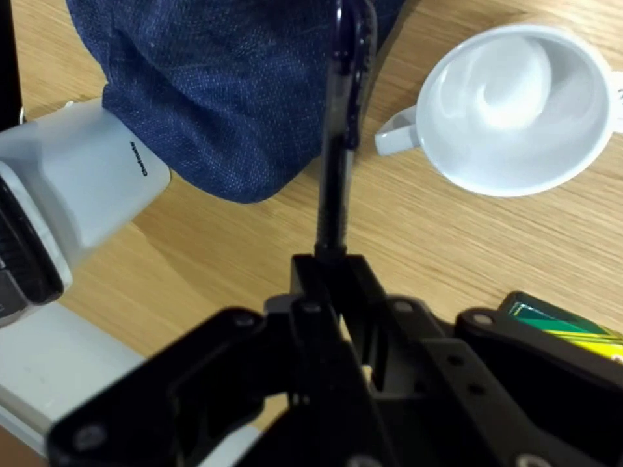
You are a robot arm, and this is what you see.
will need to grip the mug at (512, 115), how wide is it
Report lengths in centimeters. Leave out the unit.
9.4
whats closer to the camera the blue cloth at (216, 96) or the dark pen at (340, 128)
dark pen
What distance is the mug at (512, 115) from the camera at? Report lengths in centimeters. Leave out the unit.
31.3
